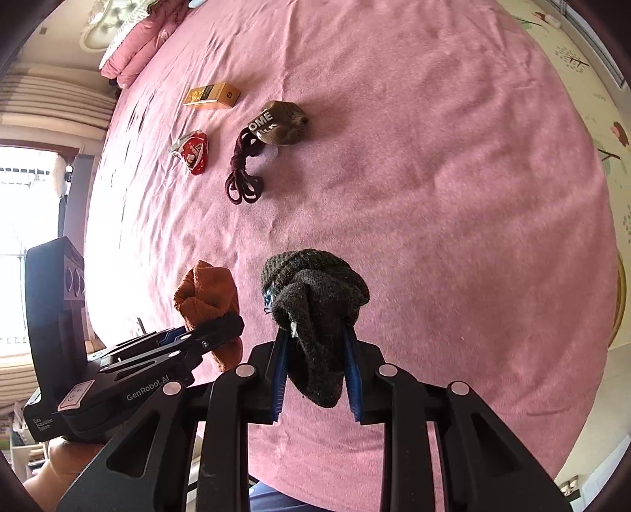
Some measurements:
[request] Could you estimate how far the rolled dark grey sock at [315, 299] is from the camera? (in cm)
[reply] 10.9
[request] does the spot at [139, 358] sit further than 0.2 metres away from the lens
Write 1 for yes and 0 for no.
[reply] 0
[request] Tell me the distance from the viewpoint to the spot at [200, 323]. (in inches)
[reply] 5.9
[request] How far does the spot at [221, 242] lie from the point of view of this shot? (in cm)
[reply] 30.7
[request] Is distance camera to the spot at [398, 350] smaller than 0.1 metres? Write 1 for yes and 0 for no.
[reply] 0
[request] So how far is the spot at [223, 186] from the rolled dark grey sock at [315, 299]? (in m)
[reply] 0.270
